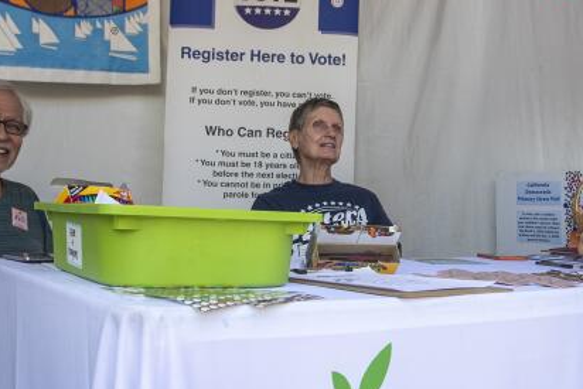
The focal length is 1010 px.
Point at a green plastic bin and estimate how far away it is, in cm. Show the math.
Pixel: (174, 244)
Edges: (53, 241), (320, 221)
Size in the image = √((320 - 53)² + (241 - 221)²) = 268 px
Actual size ≈ 37.1 cm
Depth = focal length × actual size / size in the image = 1010 × 37.1 / 268 = 139.8 cm
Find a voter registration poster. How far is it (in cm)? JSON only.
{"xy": [254, 53], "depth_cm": 399.1}
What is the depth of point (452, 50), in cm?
363.3
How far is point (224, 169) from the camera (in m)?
3.976
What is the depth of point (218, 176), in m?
3.980
